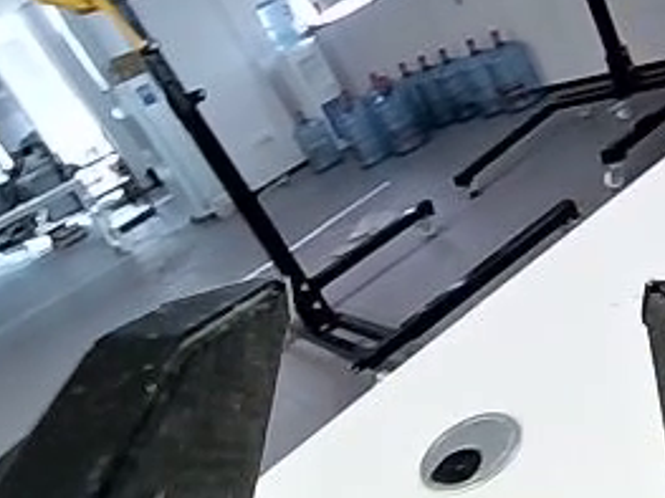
Question: Which object lies further away from the lens, point (567, 243) or point (175, 400)?
Answer: Point (567, 243) is deeper.

Question: Give the 3D distance separating point (122, 420) and point (567, 243).
Answer: Close to 0.526 m.

Question: From the camera, how far is point (549, 458)?
Answer: Point (549, 458) sits about 0.353 m away.

Question: Taking 0.05 m as the threshold, is point (89, 484) beyond it from the camera?
Answer: yes

Question: how far away is point (494, 365) from the camera in this shot
Answer: Around 0.459 m.

Question: Guess how far point (122, 420) is from the lens.
Answer: 0.069 m from the camera.

Question: what is distance of point (117, 382) to the camera
Answer: That's 0.074 m.

Question: Any idea how far point (494, 365) is from point (117, 382)?
Answer: My estimate is 0.407 m.

